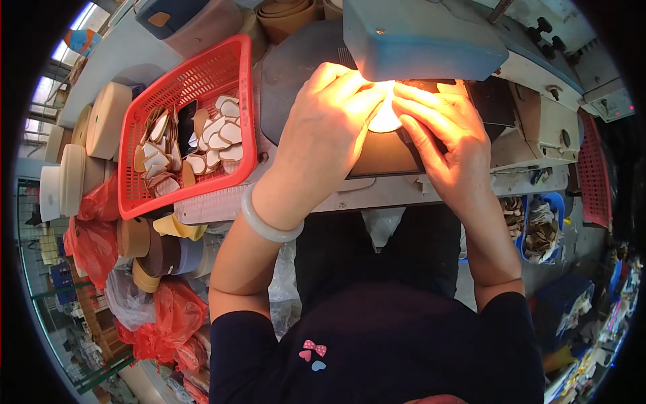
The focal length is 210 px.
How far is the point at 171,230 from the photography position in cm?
54.3

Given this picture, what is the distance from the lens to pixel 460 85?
0.188 metres

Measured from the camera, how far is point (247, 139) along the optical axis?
0.856ft

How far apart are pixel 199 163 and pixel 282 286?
0.630 m

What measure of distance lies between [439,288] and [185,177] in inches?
24.56

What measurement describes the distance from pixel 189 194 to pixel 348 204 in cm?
27.9

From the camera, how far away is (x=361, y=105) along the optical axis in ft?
0.486

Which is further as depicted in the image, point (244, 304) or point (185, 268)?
point (185, 268)

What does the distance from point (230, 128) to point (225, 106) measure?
0.265 ft

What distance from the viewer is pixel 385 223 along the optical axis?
1.117 metres

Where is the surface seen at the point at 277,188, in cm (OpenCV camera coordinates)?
(-4.5, -1.7, 16.2)

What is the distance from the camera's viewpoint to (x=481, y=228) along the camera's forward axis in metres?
0.182

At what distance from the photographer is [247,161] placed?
0.855ft

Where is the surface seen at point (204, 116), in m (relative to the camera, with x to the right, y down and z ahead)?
(-0.291, -0.213, 0.370)

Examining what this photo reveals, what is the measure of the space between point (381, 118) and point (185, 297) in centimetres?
96.3

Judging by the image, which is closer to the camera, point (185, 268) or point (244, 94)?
point (244, 94)

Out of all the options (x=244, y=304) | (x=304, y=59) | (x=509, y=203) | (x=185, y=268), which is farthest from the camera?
(x=509, y=203)

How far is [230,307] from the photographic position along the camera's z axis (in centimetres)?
22.9

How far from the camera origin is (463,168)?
5.93 inches

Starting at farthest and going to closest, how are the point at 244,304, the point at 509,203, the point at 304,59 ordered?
the point at 509,203
the point at 244,304
the point at 304,59

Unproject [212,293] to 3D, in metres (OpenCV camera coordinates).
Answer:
(-0.171, 0.118, 0.244)

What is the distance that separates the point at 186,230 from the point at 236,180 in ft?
1.510

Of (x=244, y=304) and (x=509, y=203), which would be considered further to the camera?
(x=509, y=203)
